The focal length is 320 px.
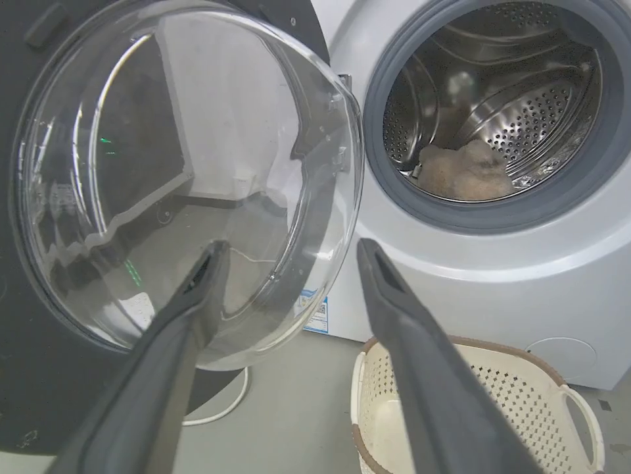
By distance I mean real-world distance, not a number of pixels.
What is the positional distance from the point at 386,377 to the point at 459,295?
0.191 metres

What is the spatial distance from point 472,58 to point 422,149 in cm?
22.1

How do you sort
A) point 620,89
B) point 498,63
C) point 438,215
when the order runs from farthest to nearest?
point 498,63 > point 438,215 > point 620,89

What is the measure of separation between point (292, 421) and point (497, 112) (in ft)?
2.565

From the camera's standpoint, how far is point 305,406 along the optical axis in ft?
2.005

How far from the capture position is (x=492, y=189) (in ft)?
1.993

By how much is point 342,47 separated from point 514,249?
15.58 inches

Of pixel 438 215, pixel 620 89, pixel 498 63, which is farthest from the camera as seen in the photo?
pixel 498 63

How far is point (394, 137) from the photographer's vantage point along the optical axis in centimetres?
82.0

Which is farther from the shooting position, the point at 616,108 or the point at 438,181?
the point at 438,181

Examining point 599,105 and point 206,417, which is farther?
point 206,417

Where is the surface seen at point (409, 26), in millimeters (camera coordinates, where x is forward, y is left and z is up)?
(402, -119, 268)

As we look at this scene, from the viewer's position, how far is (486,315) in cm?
56.9

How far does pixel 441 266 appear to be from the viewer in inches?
21.93

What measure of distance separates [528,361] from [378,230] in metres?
0.306

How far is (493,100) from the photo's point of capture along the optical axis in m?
0.727

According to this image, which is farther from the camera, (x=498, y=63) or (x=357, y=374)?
(x=498, y=63)

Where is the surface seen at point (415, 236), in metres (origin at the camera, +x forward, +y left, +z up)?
(0.546, -0.167, 0.000)

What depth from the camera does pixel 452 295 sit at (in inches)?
22.25

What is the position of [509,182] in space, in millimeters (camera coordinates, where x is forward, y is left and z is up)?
(590, -350, 99)

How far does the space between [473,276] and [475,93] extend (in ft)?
1.484

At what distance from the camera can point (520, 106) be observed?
2.317 feet

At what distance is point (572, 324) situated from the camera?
53.2 centimetres
